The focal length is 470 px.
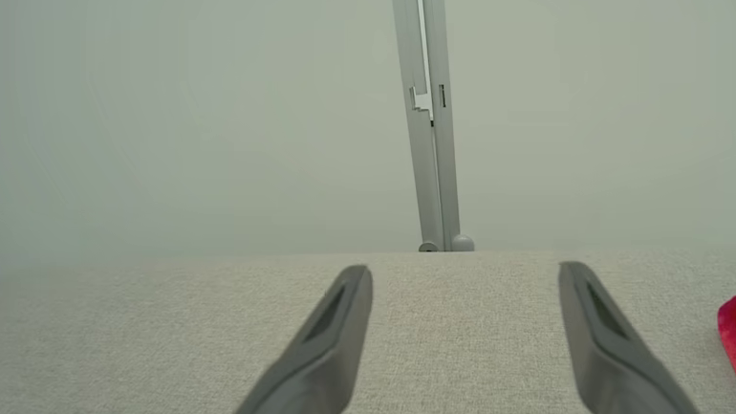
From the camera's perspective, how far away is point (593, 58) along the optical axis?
2.231ft

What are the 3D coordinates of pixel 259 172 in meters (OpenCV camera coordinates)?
(-0.190, -0.060, 0.894)

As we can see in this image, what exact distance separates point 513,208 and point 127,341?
0.60 m

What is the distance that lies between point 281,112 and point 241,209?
8.23 inches

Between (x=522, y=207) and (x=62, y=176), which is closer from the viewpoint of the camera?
(x=522, y=207)

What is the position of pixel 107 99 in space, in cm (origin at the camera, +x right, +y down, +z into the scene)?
(-45.6, -18.7, 92.5)

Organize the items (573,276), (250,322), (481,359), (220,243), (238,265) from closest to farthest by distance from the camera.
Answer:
(573,276) → (481,359) → (250,322) → (238,265) → (220,243)

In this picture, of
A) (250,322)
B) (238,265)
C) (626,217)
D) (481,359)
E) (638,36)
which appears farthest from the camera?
(626,217)

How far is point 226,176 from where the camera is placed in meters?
0.92

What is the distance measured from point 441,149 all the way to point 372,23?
22.2 cm

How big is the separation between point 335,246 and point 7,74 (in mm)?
671

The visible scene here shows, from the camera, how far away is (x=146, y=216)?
997 millimetres

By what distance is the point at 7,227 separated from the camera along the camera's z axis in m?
1.11

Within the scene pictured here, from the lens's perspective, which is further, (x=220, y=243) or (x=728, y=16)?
(x=220, y=243)

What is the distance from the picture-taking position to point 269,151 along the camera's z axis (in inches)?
34.39

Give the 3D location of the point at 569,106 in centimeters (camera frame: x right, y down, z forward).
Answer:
(31.4, -15.9, 71.3)

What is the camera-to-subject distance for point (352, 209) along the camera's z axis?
870 millimetres

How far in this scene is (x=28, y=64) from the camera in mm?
945

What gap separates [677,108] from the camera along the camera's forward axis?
0.67 m

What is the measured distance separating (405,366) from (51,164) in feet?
3.13

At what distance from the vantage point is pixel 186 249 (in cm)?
99.8

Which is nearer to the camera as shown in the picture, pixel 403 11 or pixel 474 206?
pixel 403 11

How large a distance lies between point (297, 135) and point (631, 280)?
60.7 cm
